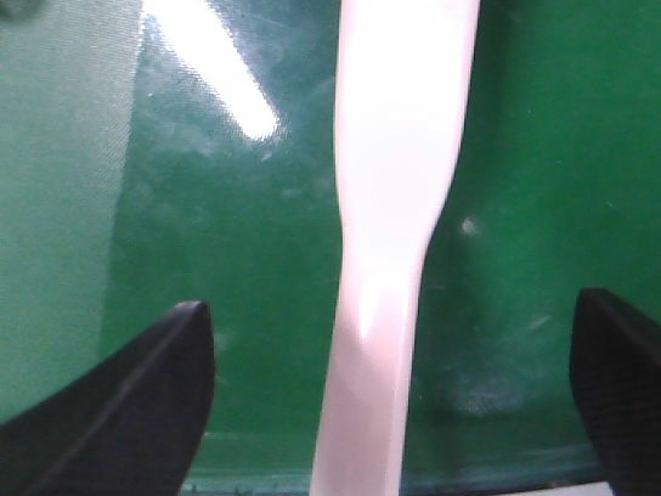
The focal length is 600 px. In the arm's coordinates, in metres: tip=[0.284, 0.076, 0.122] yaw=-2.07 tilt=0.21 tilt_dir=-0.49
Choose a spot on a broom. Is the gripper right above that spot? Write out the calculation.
Broom: at (401, 100)
Where the gripper would land: (386, 259)
Offset right in the picture ≈ 0.003 m
Offset up in the picture ≈ 0.046 m
Picture right, in the arm's axes = (cos(yaw), sin(yaw)) = (cos(-2.07), sin(-2.07)) = (-0.479, -0.878)
Picture up, in the arm's axes = (-sin(yaw), cos(yaw)) = (0.878, -0.479)
Move = offset right × picture right + offset up × picture up = 0.003 × (-0.479, -0.878) + 0.046 × (0.878, -0.479) = (0.039, -0.025) m
New position = tip + move = (0.284, 0.076) + (0.039, -0.025) = (0.323, 0.051) m
Distance to move = √(0.039² + (-0.025)²) = 0.046 m
Lined up (within 0.02 m)? 0.046 ≥ 0.02, so no
